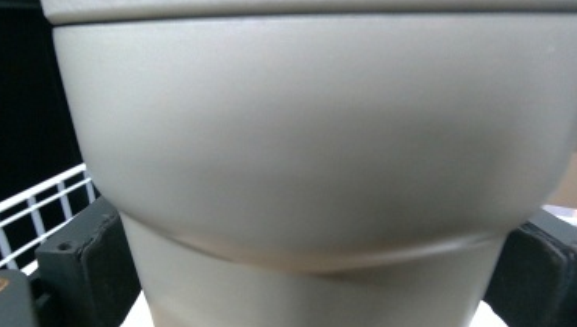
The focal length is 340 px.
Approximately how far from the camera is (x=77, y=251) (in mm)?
67

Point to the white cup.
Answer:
(318, 179)

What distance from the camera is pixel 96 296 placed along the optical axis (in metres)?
0.071

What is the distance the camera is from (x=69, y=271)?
67mm

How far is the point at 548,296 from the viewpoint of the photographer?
70 millimetres

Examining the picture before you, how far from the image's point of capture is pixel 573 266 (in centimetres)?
6.7

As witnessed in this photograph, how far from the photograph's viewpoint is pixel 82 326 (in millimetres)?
71

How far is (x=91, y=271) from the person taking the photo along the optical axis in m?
0.069

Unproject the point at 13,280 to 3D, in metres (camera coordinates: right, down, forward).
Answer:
(-0.053, 0.023, 0.062)

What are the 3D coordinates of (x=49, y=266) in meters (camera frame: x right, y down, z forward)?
(-0.049, 0.021, 0.067)

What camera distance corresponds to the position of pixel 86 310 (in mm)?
70

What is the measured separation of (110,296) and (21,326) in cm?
2.3
